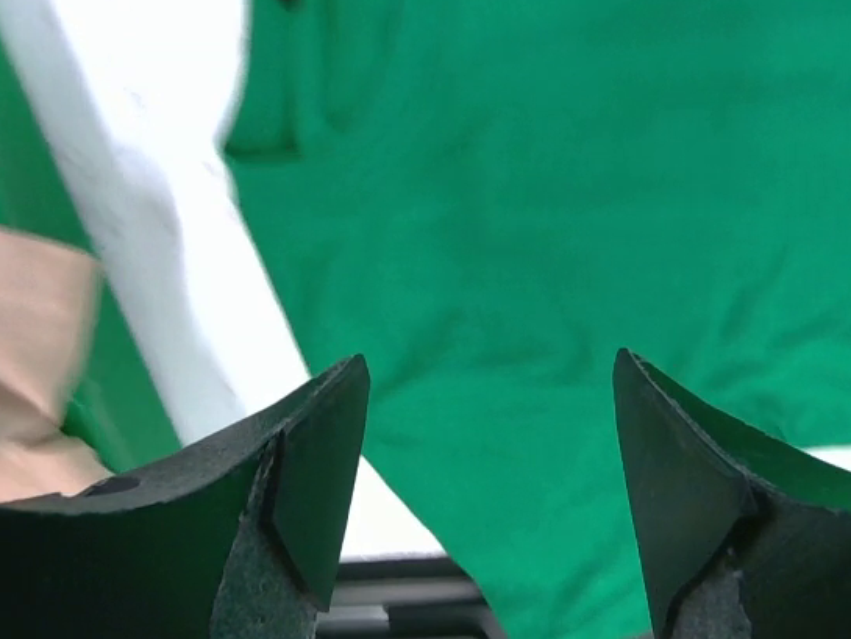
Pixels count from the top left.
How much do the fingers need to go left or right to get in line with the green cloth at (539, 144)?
0.020 m to the right
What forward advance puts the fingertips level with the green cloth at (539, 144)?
Approx. 0.125 m
